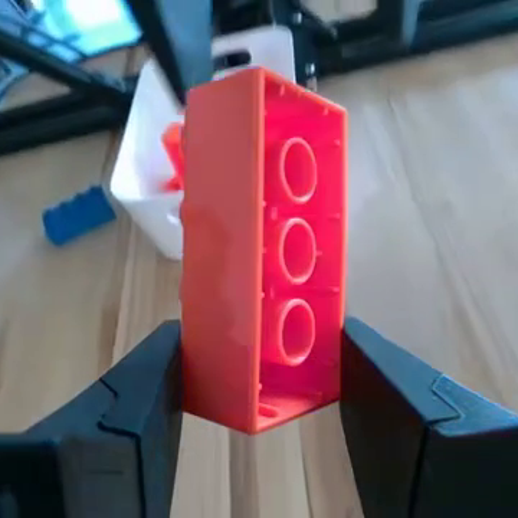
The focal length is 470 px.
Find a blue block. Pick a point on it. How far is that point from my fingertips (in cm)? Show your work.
Where the fingertips would meet: pixel (255, 341), depth ≈ 10.9 cm
Blue block: pixel (84, 213), depth ≈ 43.8 cm
Ahead = object depth − fingertip depth = 43.8 − 10.9 = 32.9 cm
Right of the fingertips ≈ -12.8 cm
Down from the fingertips ≈ -6.3 cm
Distance = √(ahead² + right² + down²) = √(32.9² + (-12.8)² + (-6.3)²) = 35.9 cm
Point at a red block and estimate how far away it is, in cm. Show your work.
Position in the image: (235, 310)
Edge pixels: (264, 69), (264, 429)
Size in the image = 429 − 69 = 360 px
Real size ≈ 6.6 cm
Distance = focal length × real size / size in the image = 470 × 6.6 / 360 = 8.6 cm
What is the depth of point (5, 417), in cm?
34.7
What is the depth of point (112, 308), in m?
0.38
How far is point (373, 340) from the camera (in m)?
0.09
